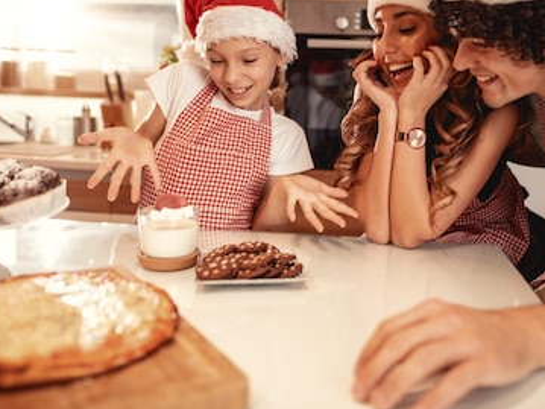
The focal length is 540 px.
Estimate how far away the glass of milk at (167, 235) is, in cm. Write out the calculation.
Edge pixels: (137, 228), (198, 228)
Actual span parallel to the image plane: about 11.3 cm
Apparent span = 198 - 137 = 61 px
Depth = focal length * actual span / apparent span = 540 * 11.3 / 61 = 100.0 cm
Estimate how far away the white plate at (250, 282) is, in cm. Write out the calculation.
Edge pixels: (196, 283), (306, 279)
Actual span parallel to the image plane: about 18.3 cm
Apparent span = sqrt((306 - 196)^2 + (283 - 279)^2) = 110 px
Depth = focal length * actual span / apparent span = 540 * 18.3 / 110 = 89.8 cm
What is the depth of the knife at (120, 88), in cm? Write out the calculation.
Edge pixels: (117, 71), (122, 102)
Actual span parallel to the image plane: about 19.0 cm
Apparent span = sqrt((122 - 117)^2 + (102 - 71)^2) = 31 px
Depth = focal length * actual span / apparent span = 540 * 19.0 / 31 = 331.0 cm
